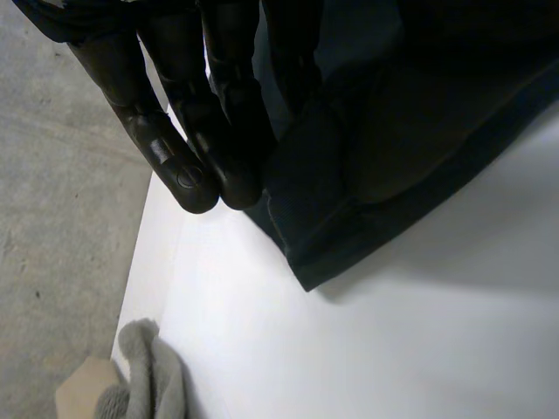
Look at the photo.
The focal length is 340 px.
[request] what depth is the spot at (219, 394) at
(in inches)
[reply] 8.8 in
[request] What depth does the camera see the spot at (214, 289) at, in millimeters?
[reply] 263 mm
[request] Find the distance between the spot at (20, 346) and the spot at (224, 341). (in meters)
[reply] 0.327 m
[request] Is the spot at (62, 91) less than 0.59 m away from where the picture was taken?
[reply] yes
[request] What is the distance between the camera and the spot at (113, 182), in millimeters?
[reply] 481 mm
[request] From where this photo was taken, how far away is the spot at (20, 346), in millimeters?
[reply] 403 mm
